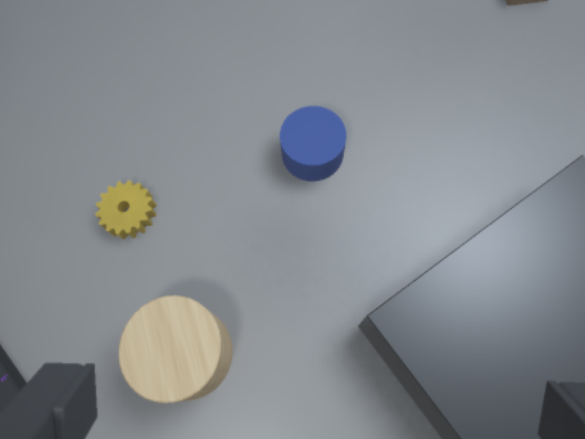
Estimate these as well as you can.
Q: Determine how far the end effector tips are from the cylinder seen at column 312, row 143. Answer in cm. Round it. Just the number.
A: 26
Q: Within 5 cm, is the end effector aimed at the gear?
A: Nope.
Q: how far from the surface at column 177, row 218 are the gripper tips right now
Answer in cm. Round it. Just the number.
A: 28
